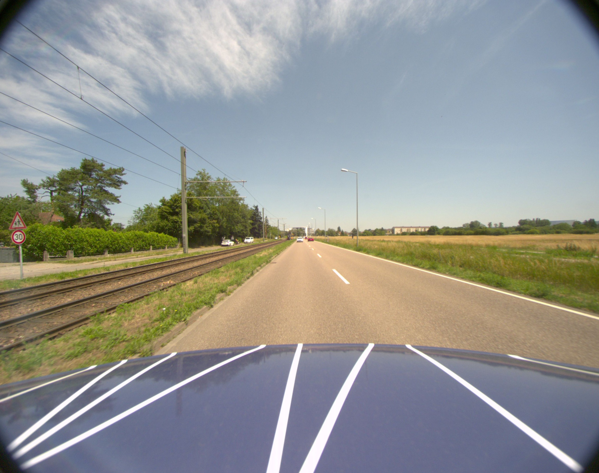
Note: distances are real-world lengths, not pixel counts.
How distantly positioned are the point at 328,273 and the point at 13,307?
1012cm

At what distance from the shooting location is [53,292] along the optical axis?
26.2 ft

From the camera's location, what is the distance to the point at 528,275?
6.59 meters

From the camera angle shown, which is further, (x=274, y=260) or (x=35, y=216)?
(x=35, y=216)

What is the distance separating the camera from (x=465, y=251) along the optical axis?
38.5 ft

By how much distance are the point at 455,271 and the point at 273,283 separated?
7.60 metres

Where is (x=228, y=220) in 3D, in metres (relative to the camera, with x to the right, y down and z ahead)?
(-15.86, -4.03, 46.38)

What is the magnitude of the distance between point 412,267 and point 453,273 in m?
2.12

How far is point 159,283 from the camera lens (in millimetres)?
9317

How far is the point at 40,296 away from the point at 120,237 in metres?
18.2

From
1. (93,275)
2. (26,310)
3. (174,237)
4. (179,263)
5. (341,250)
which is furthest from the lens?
(174,237)

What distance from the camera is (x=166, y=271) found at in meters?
12.5

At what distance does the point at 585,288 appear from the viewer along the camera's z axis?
17.4 feet

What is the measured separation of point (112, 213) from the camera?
134 feet

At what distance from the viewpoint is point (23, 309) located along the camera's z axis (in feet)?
20.0

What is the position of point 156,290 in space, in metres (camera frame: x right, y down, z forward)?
(-5.60, 2.00, 8.18)

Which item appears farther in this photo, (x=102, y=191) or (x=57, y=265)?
(x=102, y=191)

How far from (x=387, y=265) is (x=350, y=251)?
9.44 metres

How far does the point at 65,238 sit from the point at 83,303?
1692 cm

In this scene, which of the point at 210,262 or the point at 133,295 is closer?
the point at 133,295

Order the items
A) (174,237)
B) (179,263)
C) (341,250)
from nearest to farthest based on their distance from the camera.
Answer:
(179,263), (341,250), (174,237)

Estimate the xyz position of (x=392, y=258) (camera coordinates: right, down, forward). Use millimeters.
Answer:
(5950, 1252, 13604)

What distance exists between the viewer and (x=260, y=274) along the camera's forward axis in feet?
31.7
